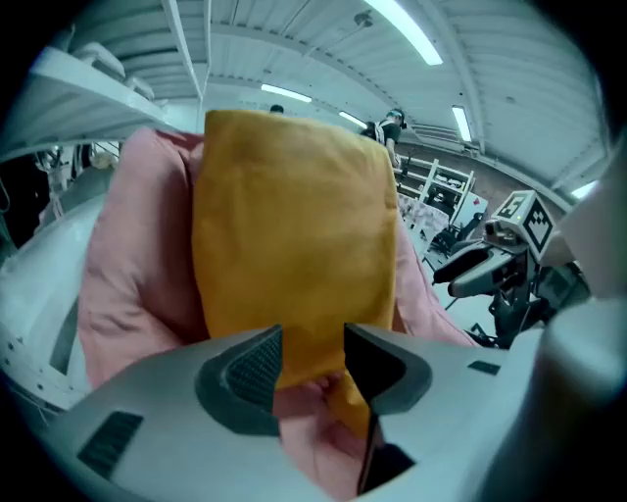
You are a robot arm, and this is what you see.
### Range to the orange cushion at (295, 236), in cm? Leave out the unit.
15.1

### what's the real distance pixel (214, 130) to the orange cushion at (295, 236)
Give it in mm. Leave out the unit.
154

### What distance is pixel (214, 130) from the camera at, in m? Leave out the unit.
0.117

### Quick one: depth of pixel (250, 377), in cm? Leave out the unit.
7.0

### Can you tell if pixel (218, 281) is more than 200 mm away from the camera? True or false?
false

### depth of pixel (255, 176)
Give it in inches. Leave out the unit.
5.4

